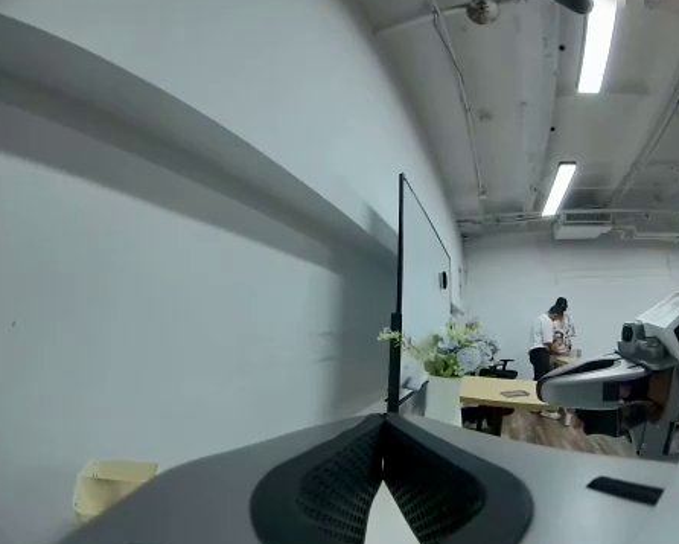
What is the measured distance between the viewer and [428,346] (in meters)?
0.432

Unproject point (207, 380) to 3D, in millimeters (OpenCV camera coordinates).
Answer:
(-345, 264, 525)

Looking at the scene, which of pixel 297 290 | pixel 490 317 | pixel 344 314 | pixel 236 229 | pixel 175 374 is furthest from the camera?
pixel 490 317

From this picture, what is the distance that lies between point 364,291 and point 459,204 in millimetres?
3150

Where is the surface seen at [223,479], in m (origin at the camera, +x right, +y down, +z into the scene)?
(-0.038, 0.060, 0.051)

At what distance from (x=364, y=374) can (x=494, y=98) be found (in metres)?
2.823

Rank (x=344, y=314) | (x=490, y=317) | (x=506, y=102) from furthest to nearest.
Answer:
1. (x=490, y=317)
2. (x=506, y=102)
3. (x=344, y=314)

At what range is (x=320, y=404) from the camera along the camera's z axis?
2.730 ft

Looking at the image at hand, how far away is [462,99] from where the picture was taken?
1.757m

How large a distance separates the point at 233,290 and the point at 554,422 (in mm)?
3657

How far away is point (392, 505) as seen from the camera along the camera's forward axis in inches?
11.34

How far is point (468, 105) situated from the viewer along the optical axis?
177.8 centimetres

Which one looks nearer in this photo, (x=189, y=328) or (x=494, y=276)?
(x=189, y=328)

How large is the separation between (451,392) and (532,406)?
0.958 m

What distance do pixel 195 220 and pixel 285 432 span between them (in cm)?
70.2

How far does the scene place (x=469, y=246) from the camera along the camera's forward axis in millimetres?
4393

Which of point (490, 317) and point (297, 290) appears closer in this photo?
point (297, 290)

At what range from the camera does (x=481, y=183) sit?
2.812 metres

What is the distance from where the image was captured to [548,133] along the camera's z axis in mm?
1874

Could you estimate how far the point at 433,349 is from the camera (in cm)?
42.2

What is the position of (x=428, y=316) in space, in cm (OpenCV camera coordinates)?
(45.7, 22.6, 111.2)

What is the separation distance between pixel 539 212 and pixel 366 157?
3.928 m

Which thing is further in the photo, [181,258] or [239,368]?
[239,368]
